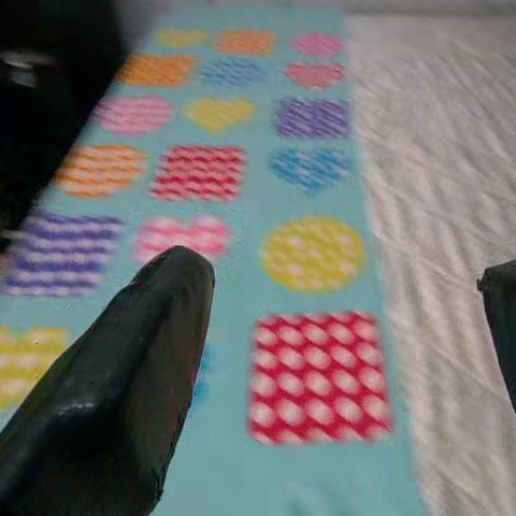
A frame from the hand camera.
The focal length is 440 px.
depth from camera for the red dotted square at (318, 381)
(in inches)
approx. 17.3 inches
Could a parallel gripper set to 12 inches close around the red dotted square at (318, 381)?
yes
